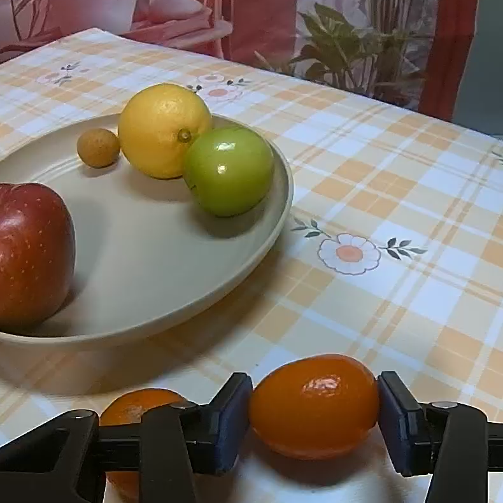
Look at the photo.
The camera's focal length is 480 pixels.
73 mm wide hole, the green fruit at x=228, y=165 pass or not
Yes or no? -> yes
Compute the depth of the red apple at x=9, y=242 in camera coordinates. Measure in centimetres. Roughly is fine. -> 15 cm
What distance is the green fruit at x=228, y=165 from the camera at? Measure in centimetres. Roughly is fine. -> 22 cm
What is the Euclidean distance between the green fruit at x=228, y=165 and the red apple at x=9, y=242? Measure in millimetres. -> 111 mm
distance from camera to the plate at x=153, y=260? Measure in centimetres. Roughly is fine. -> 22 cm
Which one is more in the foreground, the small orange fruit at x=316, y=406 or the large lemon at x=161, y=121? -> the small orange fruit
